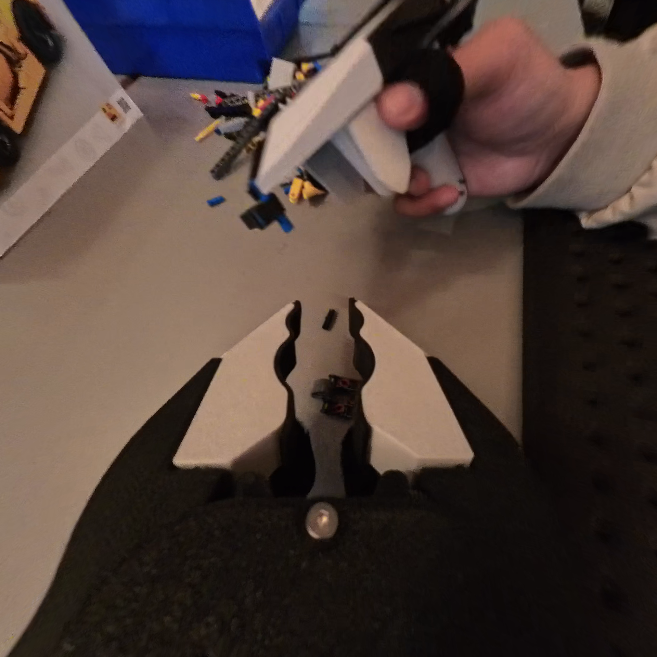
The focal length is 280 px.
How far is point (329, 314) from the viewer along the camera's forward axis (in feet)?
0.664

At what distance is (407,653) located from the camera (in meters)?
0.037

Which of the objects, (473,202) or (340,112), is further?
(473,202)

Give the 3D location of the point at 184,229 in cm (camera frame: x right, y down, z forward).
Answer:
(-13.2, -9.1, 25.3)

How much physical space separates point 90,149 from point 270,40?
24.4 centimetres

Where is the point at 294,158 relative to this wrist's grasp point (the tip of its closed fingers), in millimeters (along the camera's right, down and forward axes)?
(-13, -52, -44)

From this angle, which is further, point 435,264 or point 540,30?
point 540,30

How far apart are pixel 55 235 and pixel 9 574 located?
0.258 metres

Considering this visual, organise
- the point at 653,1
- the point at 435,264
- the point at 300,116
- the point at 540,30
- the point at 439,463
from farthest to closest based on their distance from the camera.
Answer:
the point at 653,1
the point at 540,30
the point at 435,264
the point at 300,116
the point at 439,463

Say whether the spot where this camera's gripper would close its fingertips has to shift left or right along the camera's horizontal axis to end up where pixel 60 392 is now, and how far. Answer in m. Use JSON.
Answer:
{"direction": "left", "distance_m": 0.185}

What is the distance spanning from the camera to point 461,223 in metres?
0.241

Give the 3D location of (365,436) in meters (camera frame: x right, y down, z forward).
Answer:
(0.010, 0.029, 0.073)

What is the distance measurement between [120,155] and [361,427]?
398mm

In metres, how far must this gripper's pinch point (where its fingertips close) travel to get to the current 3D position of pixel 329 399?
0.062

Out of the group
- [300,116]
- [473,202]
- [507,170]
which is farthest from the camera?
[473,202]

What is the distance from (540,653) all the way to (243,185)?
12.71 inches

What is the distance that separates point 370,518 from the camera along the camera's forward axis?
0.050m

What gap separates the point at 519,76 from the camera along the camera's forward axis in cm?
13.3

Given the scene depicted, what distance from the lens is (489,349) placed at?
7.51 inches

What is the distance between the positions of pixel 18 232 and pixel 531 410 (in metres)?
0.436

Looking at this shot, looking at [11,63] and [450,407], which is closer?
[450,407]

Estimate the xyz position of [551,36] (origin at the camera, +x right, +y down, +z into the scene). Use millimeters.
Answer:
(306, -400, 378)

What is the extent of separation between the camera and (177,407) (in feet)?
0.249

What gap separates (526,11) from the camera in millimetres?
416

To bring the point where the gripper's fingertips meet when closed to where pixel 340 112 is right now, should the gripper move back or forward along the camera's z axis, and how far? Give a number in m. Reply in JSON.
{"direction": "back", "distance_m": 0.046}

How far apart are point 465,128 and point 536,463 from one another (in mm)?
192

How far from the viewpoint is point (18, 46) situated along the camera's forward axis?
0.777 feet
